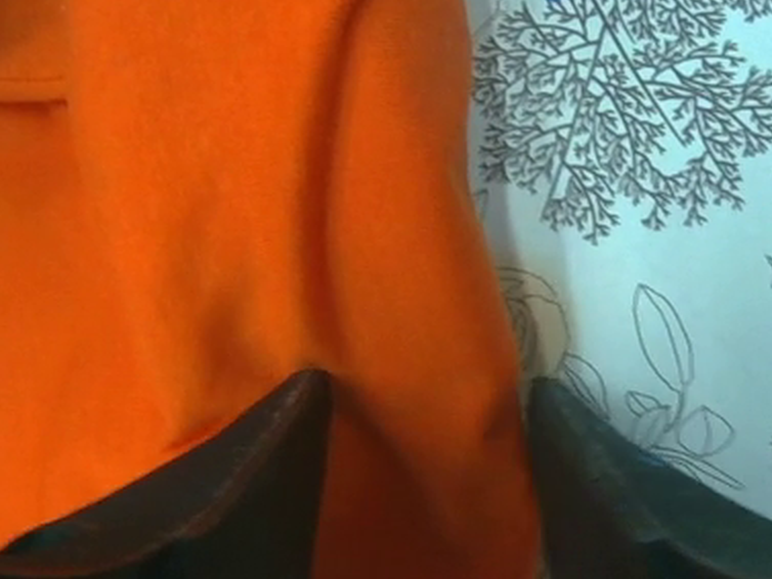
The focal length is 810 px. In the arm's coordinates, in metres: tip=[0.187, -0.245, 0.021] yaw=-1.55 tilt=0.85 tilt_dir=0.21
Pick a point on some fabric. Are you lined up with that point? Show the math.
Fabric: at (134, 74)
Spot straight below the gripper: (427, 392)
Error right in the image ≈ -0.046 m
Error up in the image ≈ 0.056 m
Image right, in the arm's axes = (cos(yaw), sin(yaw)) = (cos(-1.55), sin(-1.55)) = (0.021, -1.000)
Image up, in the arm's axes = (-sin(yaw), cos(yaw)) = (1.000, 0.021)
Move = error right × image right + error up × image up = -0.046 × (0.021, -1.000) + 0.056 × (1.000, 0.021) = (0.055, 0.047) m
Goal = tip + move = (0.187, -0.245) + (0.055, 0.047) = (0.242, -0.198) m
Length of the move = √(0.055² + 0.047²) = 0.072 m
Lined up (within 0.02 m)? 0.072 ≥ 0.02, so no
